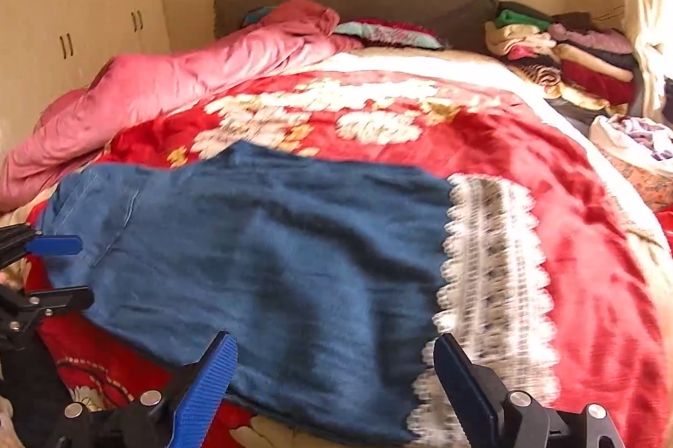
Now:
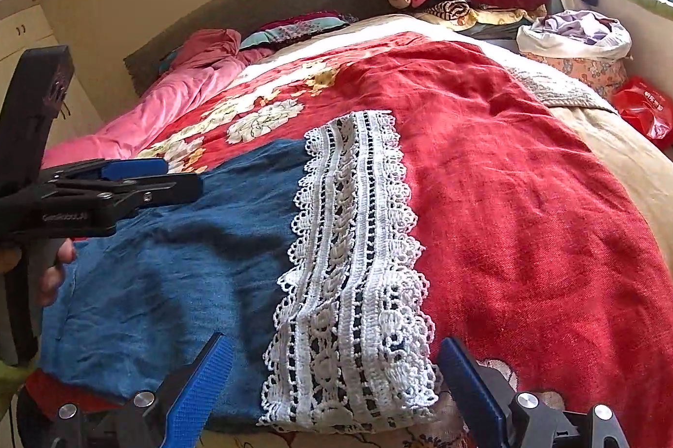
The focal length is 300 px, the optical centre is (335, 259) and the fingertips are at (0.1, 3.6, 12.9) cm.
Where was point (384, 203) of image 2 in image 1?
[532, 285]
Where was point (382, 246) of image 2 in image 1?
[534, 323]
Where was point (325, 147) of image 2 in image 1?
[468, 201]
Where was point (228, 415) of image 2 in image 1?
[369, 433]
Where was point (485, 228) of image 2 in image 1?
[580, 327]
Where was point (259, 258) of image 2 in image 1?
[403, 286]
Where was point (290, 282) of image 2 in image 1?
[445, 325]
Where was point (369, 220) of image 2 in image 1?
[522, 296]
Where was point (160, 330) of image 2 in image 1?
[272, 320]
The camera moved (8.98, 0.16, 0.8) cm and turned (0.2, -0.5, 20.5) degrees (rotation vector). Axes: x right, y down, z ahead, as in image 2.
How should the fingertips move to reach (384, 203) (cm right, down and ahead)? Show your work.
In image 1: (532, 285)
Lens distortion: too large to triangulate
Estimated depth: about 13.7 cm
Right of the camera = (x - centre x) * depth / focal length = (384 - 335) * 13.7 / 300 = 2.2 cm
Down from the camera = (y - centre y) * depth / focal length = (203 - 259) * 13.7 / 300 = -2.6 cm
From the fingertips = (right, down, depth) - fingertips = (2.2, -2.6, 13.7) - (0.1, 3.6, 12.9) = (2.1, -6.2, 0.8) cm
Would the fingertips close on that exact spot? no
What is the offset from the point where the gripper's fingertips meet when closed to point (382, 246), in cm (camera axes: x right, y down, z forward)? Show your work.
In image 1: (534, 323)
Lens distortion: too large to triangulate
Estimated depth: about 12.1 cm
Right of the camera = (x - centre x) * depth / focal length = (382 - 335) * 12.1 / 300 = 1.9 cm
Down from the camera = (y - centre y) * depth / focal length = (246 - 259) * 12.1 / 300 = -0.5 cm
From the fingertips = (right, down, depth) - fingertips = (1.9, -0.5, 12.1) - (0.1, 3.6, 12.9) = (1.8, -4.1, -0.8) cm
Would the fingertips close on that exact spot? no
